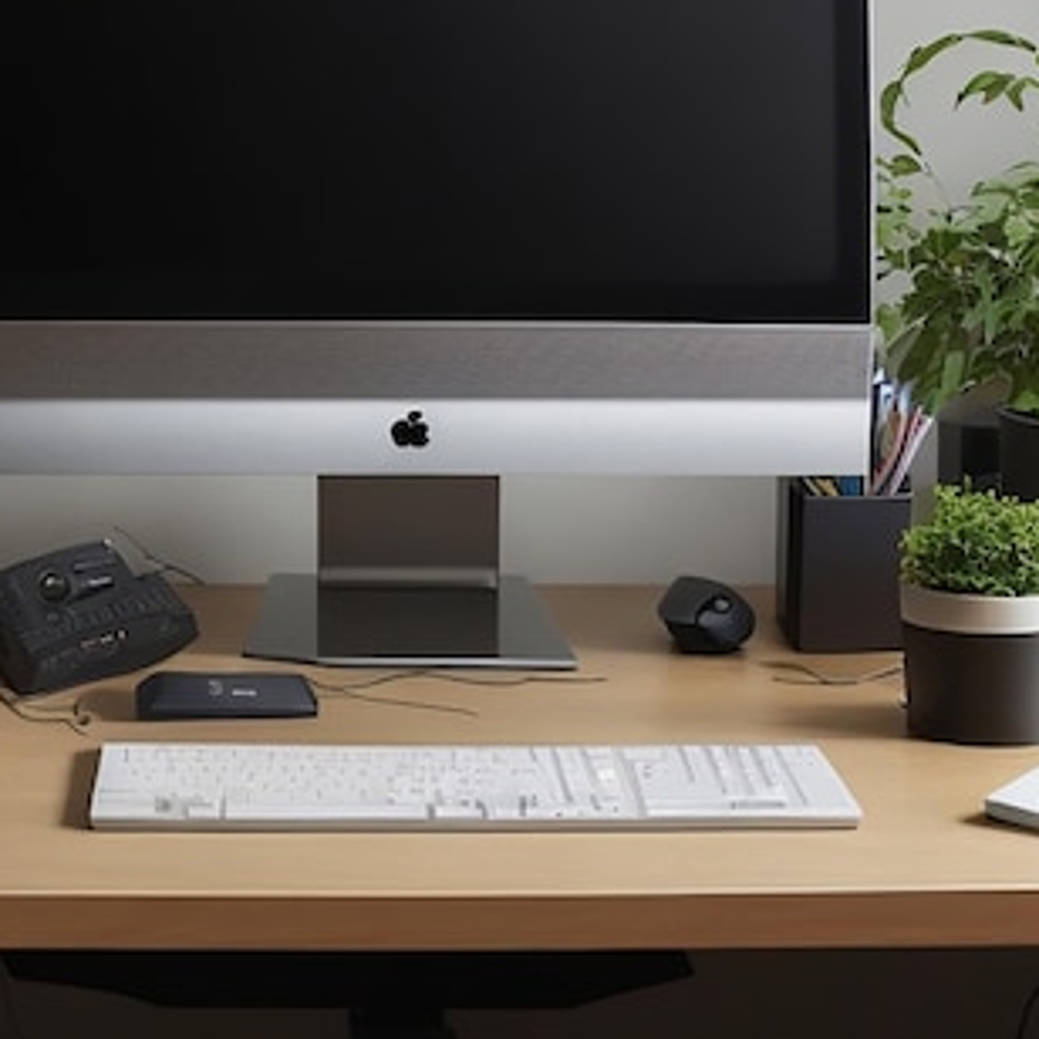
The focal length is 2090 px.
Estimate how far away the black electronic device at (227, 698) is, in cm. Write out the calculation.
Endpoints: (134, 696), (318, 696)
Real size ≈ 12.7 cm
Size in the image = 318 − 134 = 184 px
Depth = focal length × real size / size in the image = 2090 × 12.7 / 184 = 144.3 cm
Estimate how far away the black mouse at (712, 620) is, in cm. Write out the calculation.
Endpoints: (658, 615), (754, 615)
Real size ≈ 7.6 cm
Size in the image = 754 − 658 = 96 px
Depth = focal length × real size / size in the image = 2090 × 7.6 / 96 = 165.5 cm
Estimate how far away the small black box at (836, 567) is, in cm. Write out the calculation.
Endpoints: (803, 480), (803, 653)
Real size ≈ 13.7 cm
Size in the image = 653 − 480 = 173 px
Depth = focal length × real size / size in the image = 2090 × 13.7 / 173 = 165.5 cm
